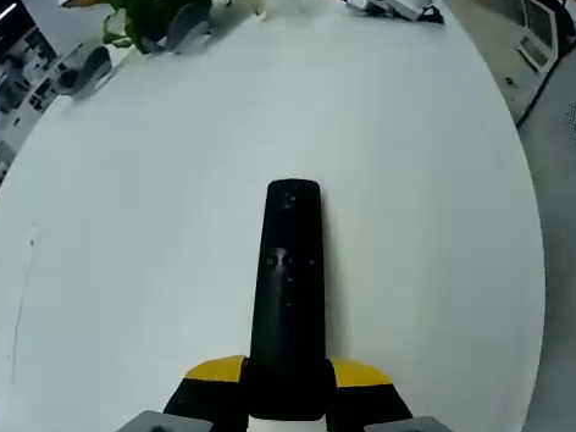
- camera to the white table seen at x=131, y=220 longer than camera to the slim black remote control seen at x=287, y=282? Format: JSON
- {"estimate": true}
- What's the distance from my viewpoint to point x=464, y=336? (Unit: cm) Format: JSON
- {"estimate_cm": 12.7}
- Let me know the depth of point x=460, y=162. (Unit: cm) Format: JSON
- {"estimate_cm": 18.3}
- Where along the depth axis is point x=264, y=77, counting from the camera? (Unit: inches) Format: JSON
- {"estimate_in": 10.7}
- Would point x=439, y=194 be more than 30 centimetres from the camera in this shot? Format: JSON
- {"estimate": false}
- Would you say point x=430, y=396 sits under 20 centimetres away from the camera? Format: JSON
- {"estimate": true}
